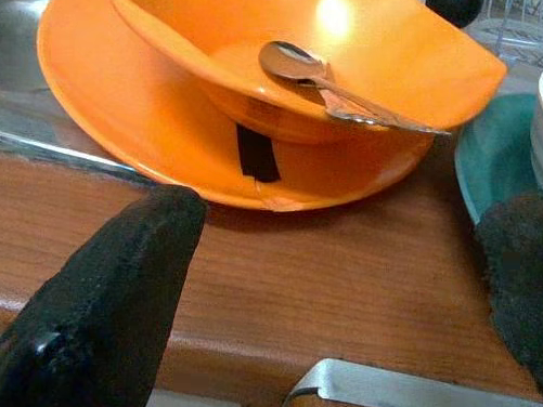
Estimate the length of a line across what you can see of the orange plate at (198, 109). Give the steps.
Real size ≈ 16.9 cm
Opposite edges: (40, 27), (364, 195)
Size in pixels = √((364 − 40)² + (195 − 27)²) = 365 px
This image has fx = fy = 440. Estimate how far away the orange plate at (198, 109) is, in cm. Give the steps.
Depth = focal length × real size / size in pixels = 440 × 16.9 / 365 = 20.4 cm
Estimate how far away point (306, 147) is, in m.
0.211
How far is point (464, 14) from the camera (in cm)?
35.0
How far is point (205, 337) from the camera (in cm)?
14.2
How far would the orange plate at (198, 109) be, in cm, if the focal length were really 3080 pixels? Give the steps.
Depth = focal length × real size / size in pixels = 3080 × 16.9 / 365 = 142.6 cm
